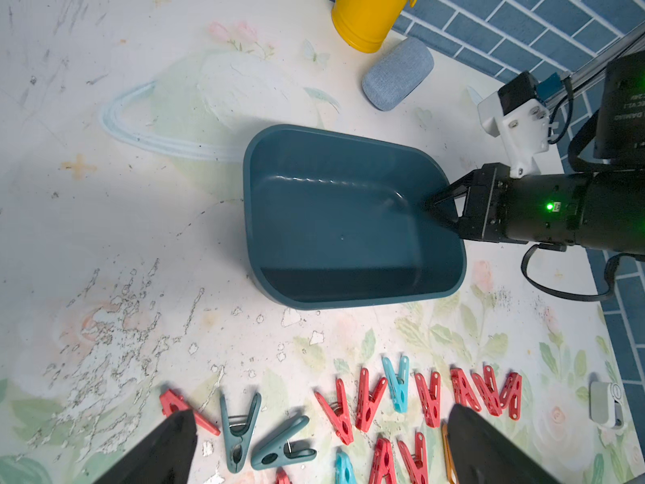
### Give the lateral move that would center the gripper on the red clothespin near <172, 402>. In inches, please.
4.7 inches left or so.

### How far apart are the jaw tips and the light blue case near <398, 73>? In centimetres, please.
My estimate: 43.2 centimetres.

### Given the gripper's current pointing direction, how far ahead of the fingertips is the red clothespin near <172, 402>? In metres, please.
Around 0.084 metres to go.

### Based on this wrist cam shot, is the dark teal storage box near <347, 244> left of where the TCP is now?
no

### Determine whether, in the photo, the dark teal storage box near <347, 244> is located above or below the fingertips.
The dark teal storage box near <347, 244> appears above the fingertips in the photo.

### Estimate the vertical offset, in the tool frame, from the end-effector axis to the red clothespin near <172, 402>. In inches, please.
The gripper's vertical error to the red clothespin near <172, 402>, expressed in its own frame, is 4.2 inches down.

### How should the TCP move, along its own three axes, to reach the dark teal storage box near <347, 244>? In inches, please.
The hand-frame displacement from the fingertips to the dark teal storage box near <347, 244> is 1.2 inches right, 1.8 inches down and 9.3 inches forward.

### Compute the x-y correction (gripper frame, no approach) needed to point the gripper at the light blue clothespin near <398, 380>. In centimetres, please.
It's 8.8 centimetres right and 16.9 centimetres down in the gripper's frame.

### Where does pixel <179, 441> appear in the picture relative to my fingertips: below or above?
Pixel <179, 441> appears below the fingertips in the picture.

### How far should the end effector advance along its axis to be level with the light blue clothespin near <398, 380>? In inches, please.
Roughly 6.1 inches ahead of the tips.

